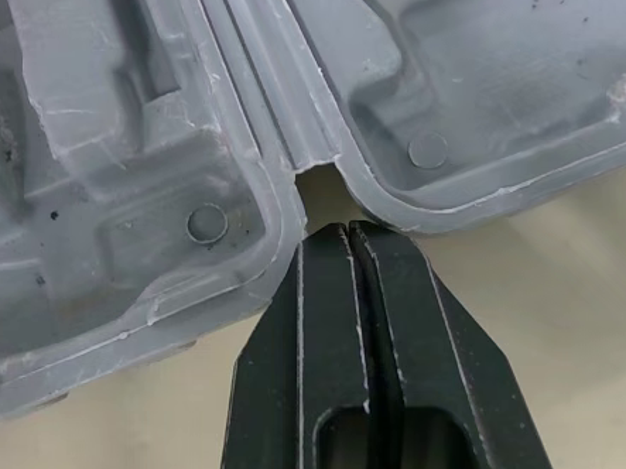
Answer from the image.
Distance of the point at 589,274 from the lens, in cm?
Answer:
The point at 589,274 sits about 11.1 centimetres away.
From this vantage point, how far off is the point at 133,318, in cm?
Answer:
9.3 centimetres or so.
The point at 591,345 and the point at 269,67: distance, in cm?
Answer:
Around 8.2 centimetres, point to point.
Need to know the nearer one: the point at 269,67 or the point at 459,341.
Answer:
The point at 459,341, it seems.
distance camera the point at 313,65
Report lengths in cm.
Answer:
It's roughly 9.8 centimetres from the lens.
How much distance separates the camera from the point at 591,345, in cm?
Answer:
11.0 centimetres or so.
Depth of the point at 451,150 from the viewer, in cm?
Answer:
Roughly 10.9 centimetres from the viewpoint.
